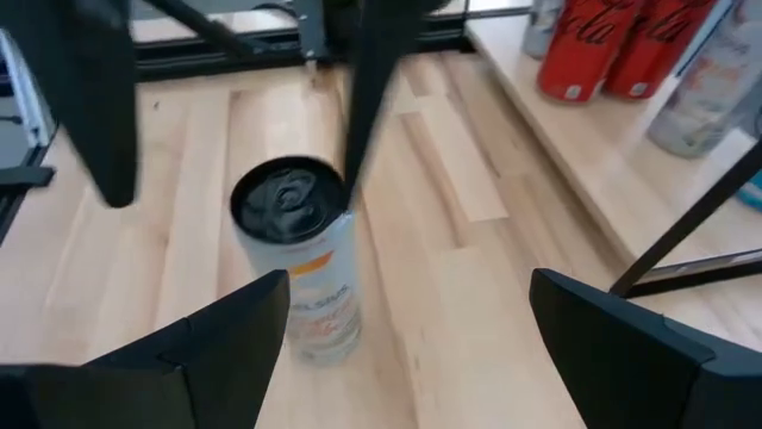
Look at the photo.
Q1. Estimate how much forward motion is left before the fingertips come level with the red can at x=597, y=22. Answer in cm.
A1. 28.0 cm

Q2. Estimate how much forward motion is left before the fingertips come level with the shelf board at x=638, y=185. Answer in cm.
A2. 23.0 cm

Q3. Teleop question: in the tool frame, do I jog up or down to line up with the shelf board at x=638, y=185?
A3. down

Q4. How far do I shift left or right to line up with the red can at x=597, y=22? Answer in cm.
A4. 18.4 cm to the right

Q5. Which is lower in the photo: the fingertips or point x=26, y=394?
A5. point x=26, y=394

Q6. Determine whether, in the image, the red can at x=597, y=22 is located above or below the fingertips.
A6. above

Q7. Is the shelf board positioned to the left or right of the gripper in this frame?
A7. right

